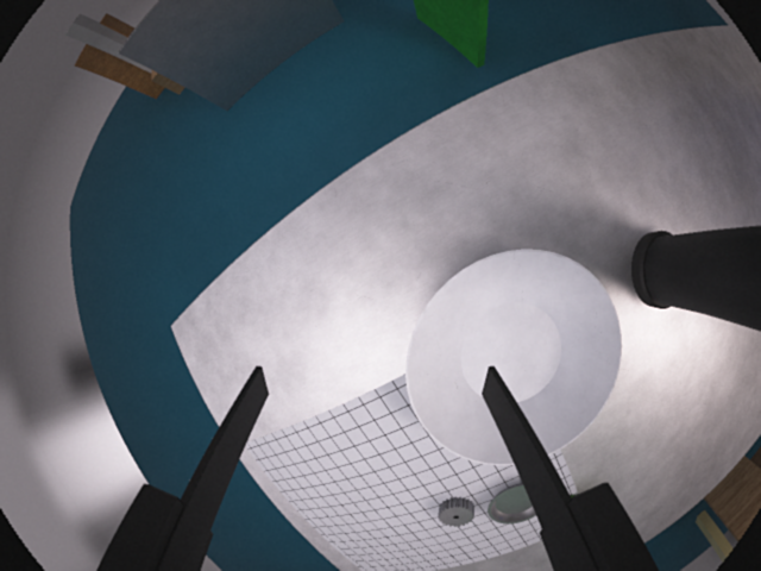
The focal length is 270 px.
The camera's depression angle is 75 degrees.
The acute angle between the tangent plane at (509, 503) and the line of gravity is 90 degrees.
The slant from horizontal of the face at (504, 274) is 44 degrees.
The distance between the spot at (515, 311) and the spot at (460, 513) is 0.278 m.
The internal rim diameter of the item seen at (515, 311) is 0.208 m.
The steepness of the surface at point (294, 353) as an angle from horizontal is 0 degrees.
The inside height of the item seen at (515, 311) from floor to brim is 0.047 m.
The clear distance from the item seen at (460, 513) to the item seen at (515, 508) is 0.018 m.
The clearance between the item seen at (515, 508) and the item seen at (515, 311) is 0.086 m.
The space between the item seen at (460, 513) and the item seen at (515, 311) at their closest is 0.116 m.
